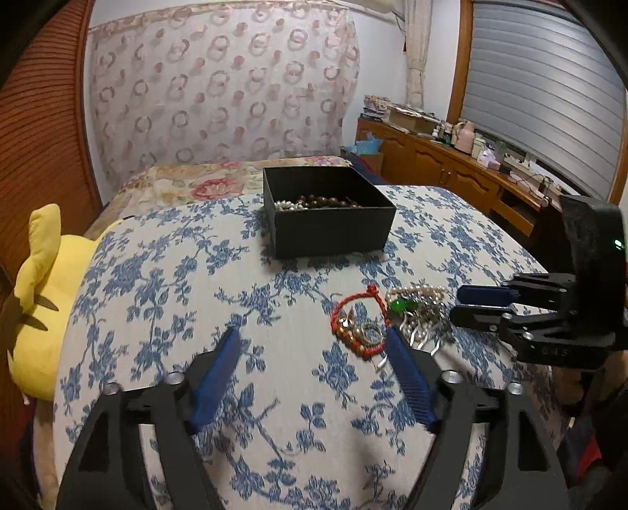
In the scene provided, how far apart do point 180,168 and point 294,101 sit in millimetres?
1181

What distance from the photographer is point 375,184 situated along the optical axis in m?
1.182

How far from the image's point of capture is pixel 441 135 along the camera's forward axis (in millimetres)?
1511

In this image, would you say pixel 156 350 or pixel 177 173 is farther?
pixel 177 173

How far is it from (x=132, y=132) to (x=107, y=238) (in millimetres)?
1881

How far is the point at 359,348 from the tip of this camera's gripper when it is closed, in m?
0.059

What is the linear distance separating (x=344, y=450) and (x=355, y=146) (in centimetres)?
201.0

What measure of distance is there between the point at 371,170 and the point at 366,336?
1360 millimetres

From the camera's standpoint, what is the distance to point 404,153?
160.8cm

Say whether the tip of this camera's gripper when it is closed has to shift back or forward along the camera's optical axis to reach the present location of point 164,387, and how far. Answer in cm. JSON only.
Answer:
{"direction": "back", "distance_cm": 6.9}

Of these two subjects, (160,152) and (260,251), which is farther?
(160,152)

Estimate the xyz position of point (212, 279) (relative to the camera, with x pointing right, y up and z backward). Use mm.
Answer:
(-97, -12, -218)

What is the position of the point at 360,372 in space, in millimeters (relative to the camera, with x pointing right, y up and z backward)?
(35, -77, -163)

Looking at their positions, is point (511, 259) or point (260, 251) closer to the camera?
point (260, 251)

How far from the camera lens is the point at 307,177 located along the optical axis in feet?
1.044

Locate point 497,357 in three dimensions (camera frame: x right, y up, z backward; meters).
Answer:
(0.176, -0.087, -0.170)

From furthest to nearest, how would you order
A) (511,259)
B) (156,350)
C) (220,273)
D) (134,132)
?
(134,132)
(511,259)
(220,273)
(156,350)

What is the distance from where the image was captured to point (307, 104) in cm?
174.4

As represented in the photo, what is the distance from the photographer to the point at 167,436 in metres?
0.043

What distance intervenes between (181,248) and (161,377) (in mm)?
156

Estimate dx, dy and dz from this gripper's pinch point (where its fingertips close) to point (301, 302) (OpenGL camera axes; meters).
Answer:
(-0.010, 0.004, -0.078)

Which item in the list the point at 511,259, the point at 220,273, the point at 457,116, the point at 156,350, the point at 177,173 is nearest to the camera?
the point at 156,350

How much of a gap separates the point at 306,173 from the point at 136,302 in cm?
26.3

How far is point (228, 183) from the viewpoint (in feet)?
3.496

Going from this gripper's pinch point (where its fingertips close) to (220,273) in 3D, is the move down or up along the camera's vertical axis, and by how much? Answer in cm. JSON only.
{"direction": "up", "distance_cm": 2.9}

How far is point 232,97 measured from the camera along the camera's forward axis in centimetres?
150.2

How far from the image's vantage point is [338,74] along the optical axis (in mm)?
1613
